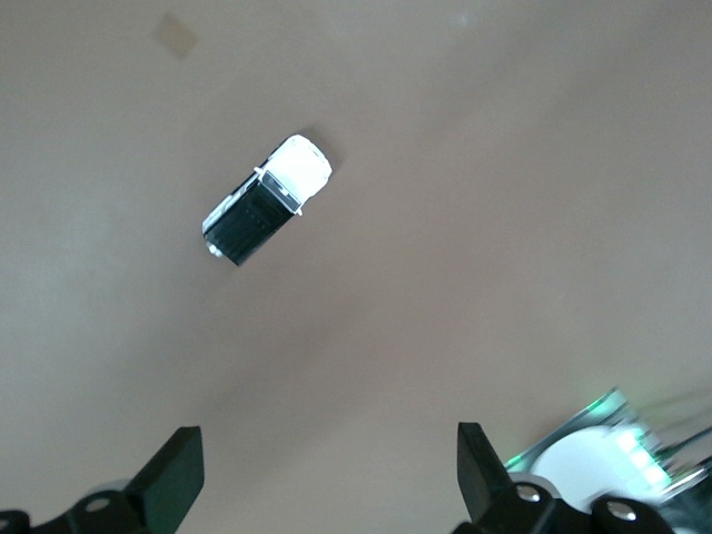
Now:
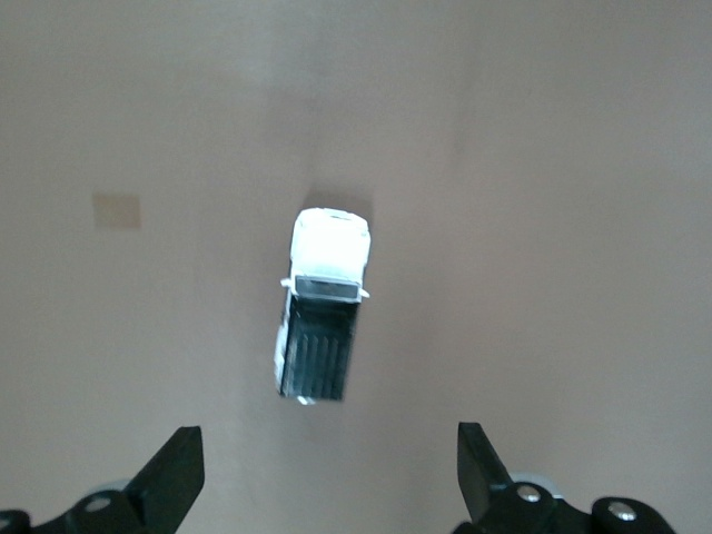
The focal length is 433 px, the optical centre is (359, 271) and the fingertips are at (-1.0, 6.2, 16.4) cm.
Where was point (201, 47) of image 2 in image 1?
out of view
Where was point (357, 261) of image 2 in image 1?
[309, 190]
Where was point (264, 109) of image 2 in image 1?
[321, 54]
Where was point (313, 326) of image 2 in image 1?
[256, 208]
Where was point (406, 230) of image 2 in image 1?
[350, 194]
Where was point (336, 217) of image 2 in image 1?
[316, 154]
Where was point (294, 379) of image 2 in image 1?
[218, 232]
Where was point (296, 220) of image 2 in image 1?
[289, 138]
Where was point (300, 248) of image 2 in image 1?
[279, 157]
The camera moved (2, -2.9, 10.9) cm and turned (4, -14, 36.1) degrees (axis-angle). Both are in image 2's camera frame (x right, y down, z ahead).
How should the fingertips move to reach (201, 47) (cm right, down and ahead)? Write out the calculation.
Same point in image 1: out of view, so can't triangulate
Depth ~ 26.6 cm
Right of the camera ~ -9.8 cm
Down from the camera ~ -14.0 cm
Offset = (right, down, depth) - fingertips = (-9.8, -14.0, 26.6) - (-1.0, 6.2, 16.4) = (-8.8, -20.2, 10.2) cm
Would closing now pinch that exact spot? no
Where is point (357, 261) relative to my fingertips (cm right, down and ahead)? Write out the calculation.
Same point in image 1: (309, 190)
Lens distortion: small
With the camera's turn undone = (309, 190) rotated by (-4, 14, -36.1) degrees = (380, 232)
Disparity in y = 232 - 261 = -29 px
Pixels from centre = 232 - 271 = -39 px
Depth = (focal length * move down - pixels from centre * move ahead) / disparity = (433 * (-2.9) - (-39) * 10.9) / (-29) = (-1255.7 - (-425.1)) / (-29) = -830.6 / (-29) = 28.6 cm
Right of the camera = (x - centre x) * depth / focal length = (357 - 359) * 28.6 / 433 = -0.1 cm
Down from the camera = (y - centre y) * depth / focal length = (261 - 271) * 28.6 / 433 = -0.7 cm
Offset = (right, down, depth) - fingertips = (-0.1, -0.7, 28.6) - (-1.0, 6.2, 16.4) = (0.9, -6.9, 12.2) cm
Would closing now pinch that exact spot? no
